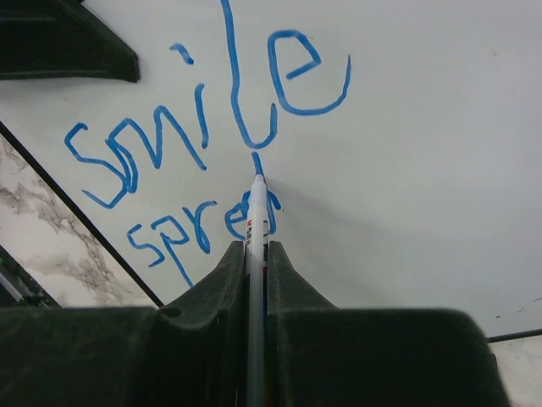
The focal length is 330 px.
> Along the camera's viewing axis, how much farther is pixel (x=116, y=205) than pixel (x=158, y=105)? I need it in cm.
About 3.9 cm
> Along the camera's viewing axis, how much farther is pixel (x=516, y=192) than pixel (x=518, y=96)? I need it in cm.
About 2.6 cm
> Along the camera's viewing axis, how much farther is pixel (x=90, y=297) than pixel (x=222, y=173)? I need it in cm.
About 21.8 cm
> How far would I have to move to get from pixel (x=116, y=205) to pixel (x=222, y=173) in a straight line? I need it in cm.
About 7.5 cm
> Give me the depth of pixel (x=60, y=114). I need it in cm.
About 17.6 cm
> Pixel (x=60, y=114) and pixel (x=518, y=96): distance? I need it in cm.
About 22.8 cm
